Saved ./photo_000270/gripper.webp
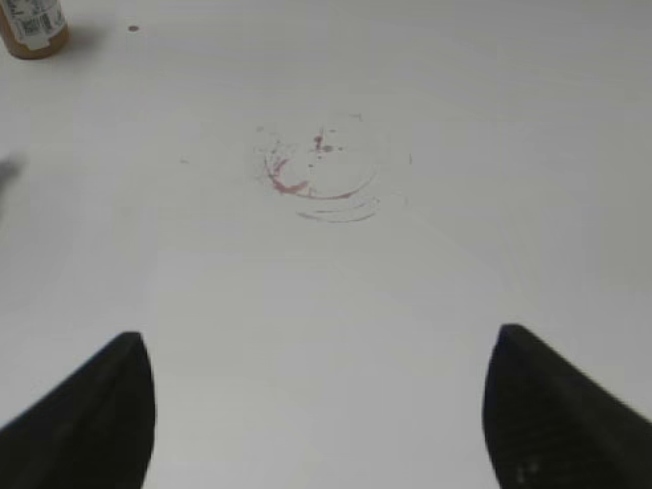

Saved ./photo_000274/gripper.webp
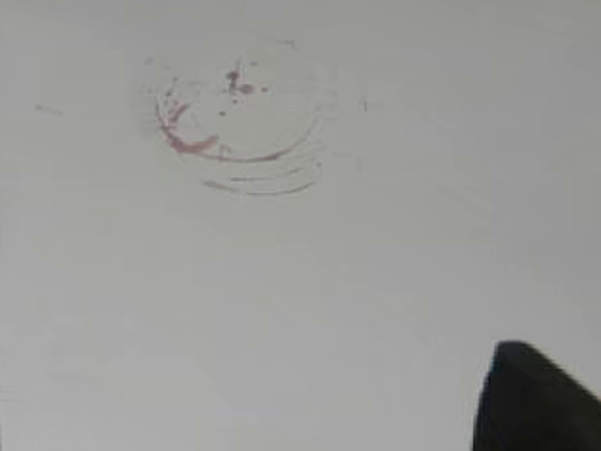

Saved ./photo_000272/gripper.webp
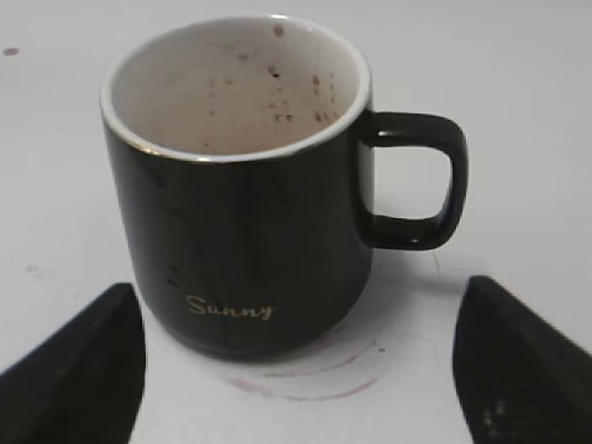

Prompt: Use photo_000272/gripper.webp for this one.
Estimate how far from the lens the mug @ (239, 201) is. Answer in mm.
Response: 162 millimetres.

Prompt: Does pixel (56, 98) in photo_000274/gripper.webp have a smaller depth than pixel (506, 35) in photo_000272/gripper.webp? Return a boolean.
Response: False

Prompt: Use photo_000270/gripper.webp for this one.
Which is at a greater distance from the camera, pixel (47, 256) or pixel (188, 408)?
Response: Pixel (47, 256).

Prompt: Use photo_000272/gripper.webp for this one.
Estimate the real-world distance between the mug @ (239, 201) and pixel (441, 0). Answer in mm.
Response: 299 millimetres.

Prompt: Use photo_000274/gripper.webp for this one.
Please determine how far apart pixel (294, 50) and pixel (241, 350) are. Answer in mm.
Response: 182 millimetres.

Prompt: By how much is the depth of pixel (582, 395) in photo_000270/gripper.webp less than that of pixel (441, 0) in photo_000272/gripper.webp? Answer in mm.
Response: 308 millimetres.

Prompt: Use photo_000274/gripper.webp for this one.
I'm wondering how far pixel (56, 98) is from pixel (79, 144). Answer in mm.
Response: 34 millimetres.

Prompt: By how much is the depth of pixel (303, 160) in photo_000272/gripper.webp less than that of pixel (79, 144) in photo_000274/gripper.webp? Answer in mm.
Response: 277 millimetres.

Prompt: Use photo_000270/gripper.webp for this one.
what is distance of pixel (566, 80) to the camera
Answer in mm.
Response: 515 millimetres.

